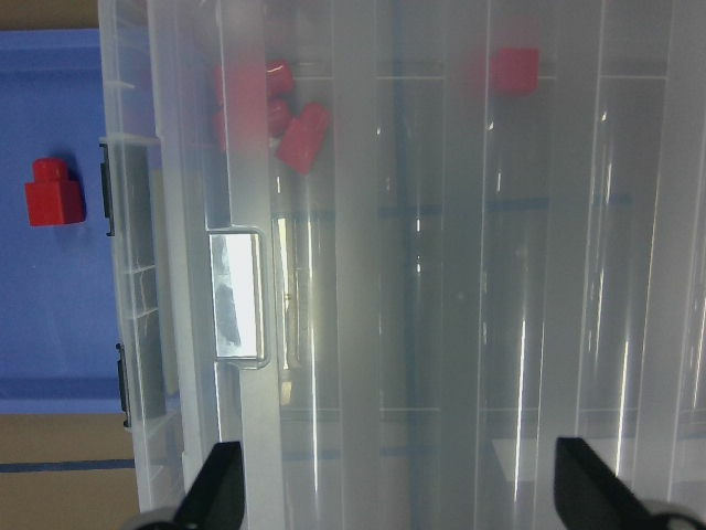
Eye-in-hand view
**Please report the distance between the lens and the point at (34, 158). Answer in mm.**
464 millimetres

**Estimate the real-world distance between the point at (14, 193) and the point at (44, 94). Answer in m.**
0.095 metres

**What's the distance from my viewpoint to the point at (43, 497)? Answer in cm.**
52.3 centimetres

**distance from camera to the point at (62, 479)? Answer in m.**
0.519 metres

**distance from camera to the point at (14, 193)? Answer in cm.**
47.1 centimetres

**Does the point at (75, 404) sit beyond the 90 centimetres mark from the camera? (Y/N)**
N

